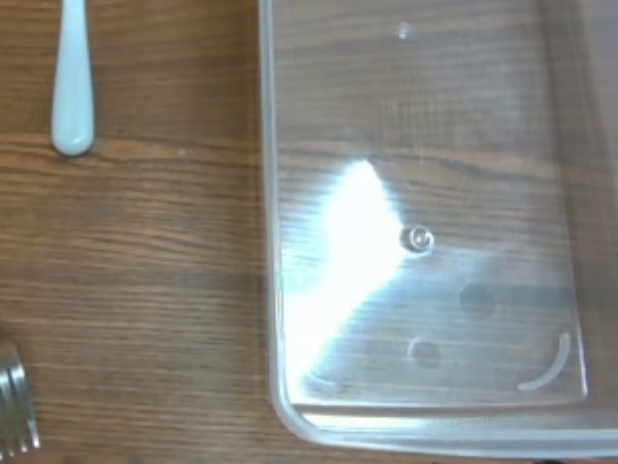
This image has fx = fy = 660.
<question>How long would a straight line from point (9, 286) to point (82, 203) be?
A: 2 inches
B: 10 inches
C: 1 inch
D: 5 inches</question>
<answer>A: 2 inches</answer>
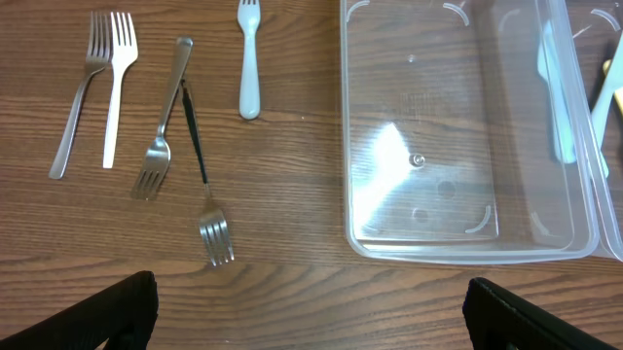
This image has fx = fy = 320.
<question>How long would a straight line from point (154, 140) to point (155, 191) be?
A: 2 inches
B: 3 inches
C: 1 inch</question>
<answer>A: 2 inches</answer>
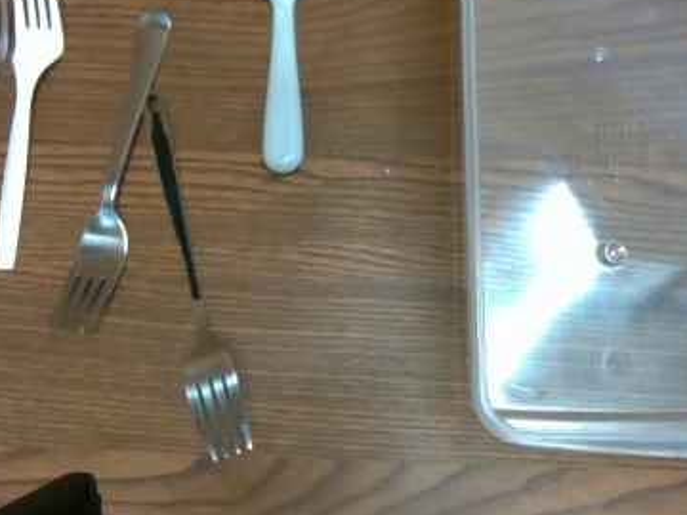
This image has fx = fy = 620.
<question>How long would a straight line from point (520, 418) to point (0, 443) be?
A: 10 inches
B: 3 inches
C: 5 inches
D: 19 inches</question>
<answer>A: 10 inches</answer>
